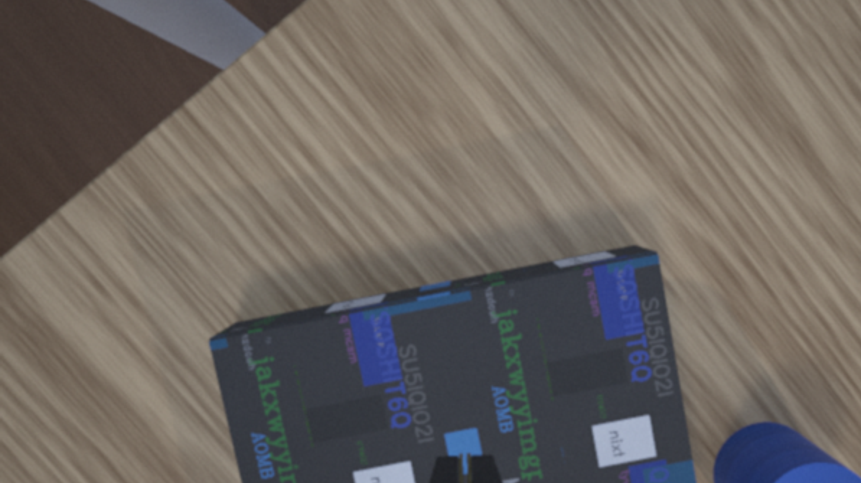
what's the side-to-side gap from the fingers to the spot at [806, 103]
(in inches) right 6.5 in
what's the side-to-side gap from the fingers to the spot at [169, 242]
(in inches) left 5.5 in
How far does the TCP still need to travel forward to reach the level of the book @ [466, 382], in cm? about 9.5 cm
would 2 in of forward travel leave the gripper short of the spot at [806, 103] yep
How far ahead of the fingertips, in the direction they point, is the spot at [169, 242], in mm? about 125 mm
